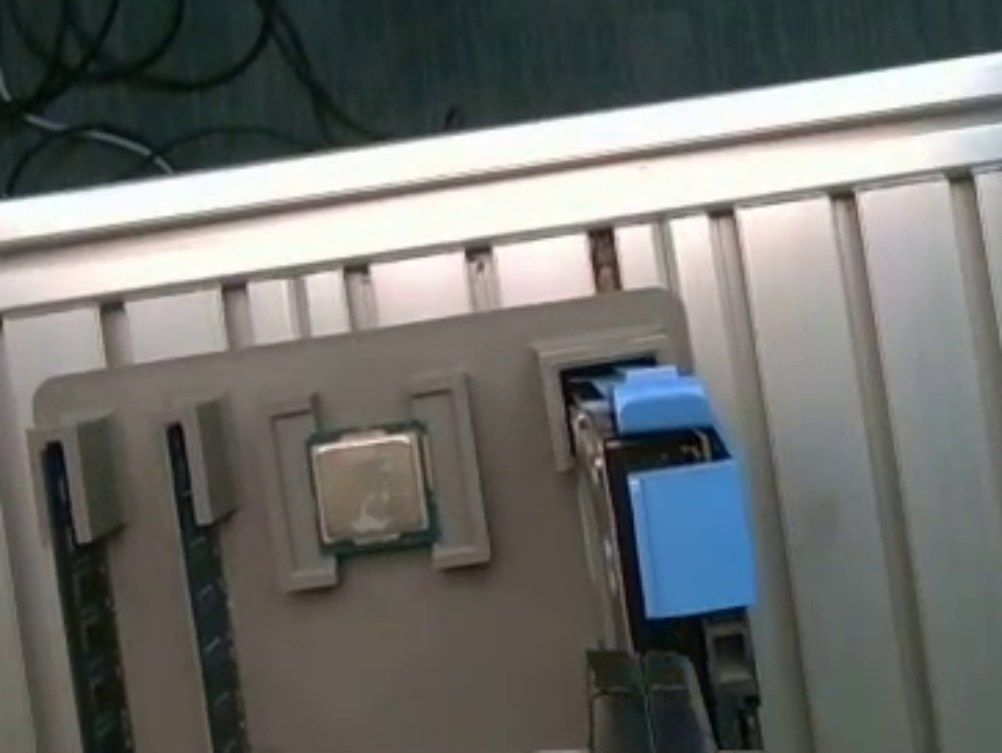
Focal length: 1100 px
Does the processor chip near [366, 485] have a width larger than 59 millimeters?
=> Nope.
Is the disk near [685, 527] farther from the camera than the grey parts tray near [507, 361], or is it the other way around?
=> Looks like the grey parts tray.
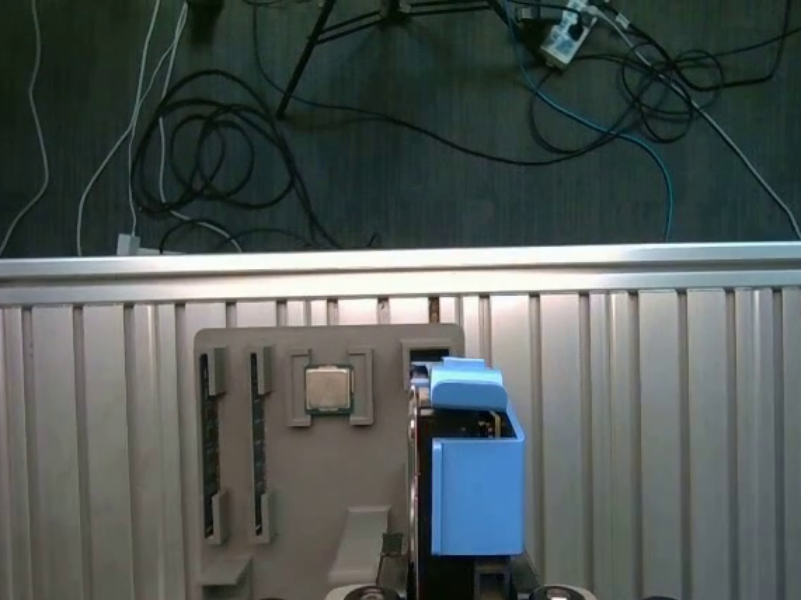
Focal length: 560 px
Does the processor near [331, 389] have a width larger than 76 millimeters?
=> Nope.
